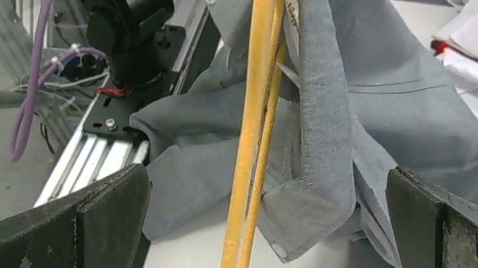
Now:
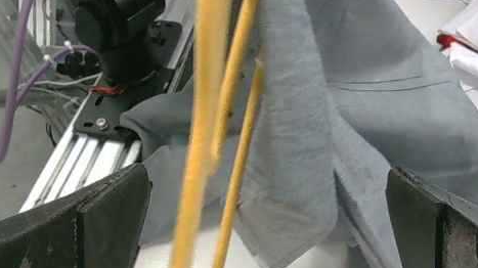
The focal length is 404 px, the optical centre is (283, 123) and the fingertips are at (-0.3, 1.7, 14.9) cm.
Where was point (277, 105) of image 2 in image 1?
[311, 102]
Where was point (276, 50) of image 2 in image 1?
[312, 55]
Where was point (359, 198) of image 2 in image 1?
[374, 187]
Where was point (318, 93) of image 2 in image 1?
[342, 93]
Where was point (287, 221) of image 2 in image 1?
[311, 207]
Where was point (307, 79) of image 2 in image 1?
[334, 80]
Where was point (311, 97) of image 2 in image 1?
[337, 96]
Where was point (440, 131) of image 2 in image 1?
[437, 131]
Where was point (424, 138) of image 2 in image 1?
[422, 137]
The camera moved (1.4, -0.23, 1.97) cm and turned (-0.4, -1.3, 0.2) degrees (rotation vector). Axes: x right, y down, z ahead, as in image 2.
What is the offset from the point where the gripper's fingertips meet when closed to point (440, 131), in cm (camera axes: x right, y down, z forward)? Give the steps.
Same point in image 1: (437, 131)
Lens distortion: small
Without the rotation = (437, 131) rotated by (0.4, 1.3, -0.2) degrees = (448, 128)
Parallax in x = 448 − 440 = 8 px, too small to triangulate
Depth ≈ 31.9 cm
Right of the camera = (x − centre x) × depth / focal length = (440 − 283) × 31.9 / 404 = 12.4 cm
Down from the camera = (y − centre y) × depth / focal length = (131 − 123) × 31.9 / 404 = 0.6 cm
From the fingertips = (right, down, depth) − fingertips = (12.4, 0.6, 31.9) − (-0.3, 1.7, 14.9) = (12.7, -1.1, 17.0) cm
Between the fingers? no
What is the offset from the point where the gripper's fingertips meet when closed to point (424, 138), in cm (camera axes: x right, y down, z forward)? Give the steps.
Same point in image 1: (422, 137)
Lens distortion: small
Without the rotation = (422, 137) rotated by (0.4, 1.3, -0.2) degrees = (432, 134)
Parallax in x = 432 − 424 = 8 px, too small to triangulate
Depth ≈ 31.7 cm
Right of the camera = (x − centre x) × depth / focal length = (424 − 283) × 31.7 / 404 = 11.1 cm
Down from the camera = (y − centre y) × depth / focal length = (138 − 123) × 31.7 / 404 = 1.2 cm
From the fingertips = (right, down, depth) − fingertips = (11.1, 1.2, 31.7) − (-0.3, 1.7, 14.9) = (11.4, -0.5, 16.8) cm
Between the fingers? no
